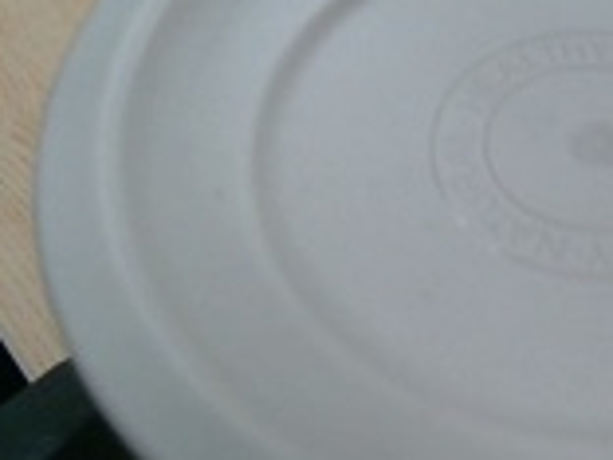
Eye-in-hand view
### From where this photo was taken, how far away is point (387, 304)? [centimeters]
6.2

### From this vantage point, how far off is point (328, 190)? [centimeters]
7.0

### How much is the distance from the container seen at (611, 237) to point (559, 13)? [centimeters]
2.5

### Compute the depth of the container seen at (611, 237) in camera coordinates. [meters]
0.062

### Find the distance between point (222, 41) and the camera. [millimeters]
80

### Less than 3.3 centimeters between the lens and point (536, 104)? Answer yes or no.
No

